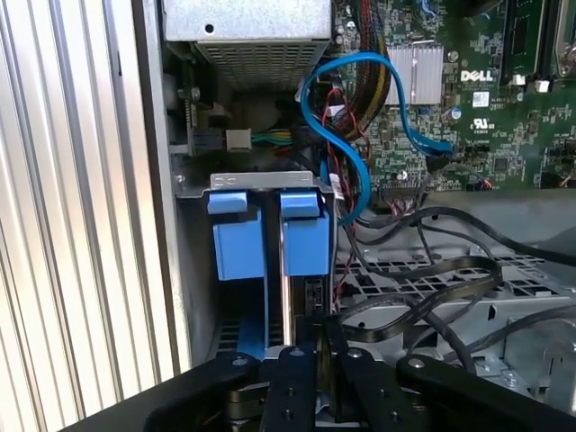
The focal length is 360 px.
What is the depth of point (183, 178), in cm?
15.5
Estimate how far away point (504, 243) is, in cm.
31.1
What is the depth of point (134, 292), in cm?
31.7
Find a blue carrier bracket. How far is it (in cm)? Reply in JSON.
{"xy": [304, 218], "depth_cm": 15.9}
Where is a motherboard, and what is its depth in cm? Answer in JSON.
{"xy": [500, 98], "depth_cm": 28.9}
